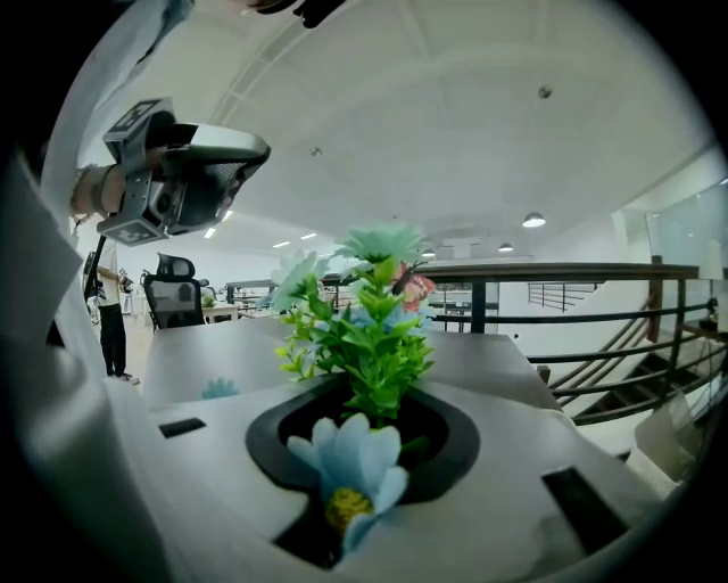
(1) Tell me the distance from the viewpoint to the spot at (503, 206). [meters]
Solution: 4.167 m
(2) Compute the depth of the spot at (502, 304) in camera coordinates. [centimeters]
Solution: 621.9 cm
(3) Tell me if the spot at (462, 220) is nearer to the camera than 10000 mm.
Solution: Yep
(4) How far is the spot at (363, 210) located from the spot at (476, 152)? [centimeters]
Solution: 333.2 cm
